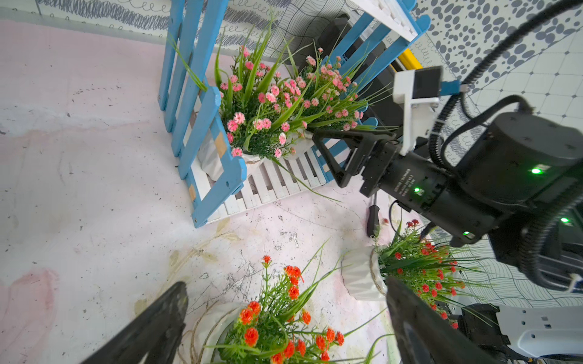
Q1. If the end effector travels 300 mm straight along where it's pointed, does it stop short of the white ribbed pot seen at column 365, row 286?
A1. No.

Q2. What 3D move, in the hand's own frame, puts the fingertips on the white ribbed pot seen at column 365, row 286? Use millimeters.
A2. 136 mm to the right / 234 mm down / 178 mm forward.

